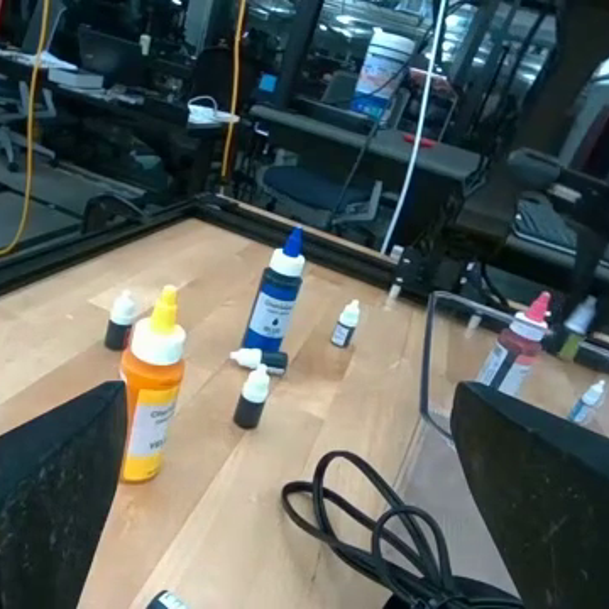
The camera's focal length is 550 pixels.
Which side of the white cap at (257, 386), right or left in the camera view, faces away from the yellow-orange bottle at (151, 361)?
Right
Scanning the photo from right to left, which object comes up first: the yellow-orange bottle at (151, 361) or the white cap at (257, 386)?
The white cap
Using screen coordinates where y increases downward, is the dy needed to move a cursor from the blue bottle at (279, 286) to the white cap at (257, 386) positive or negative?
Positive
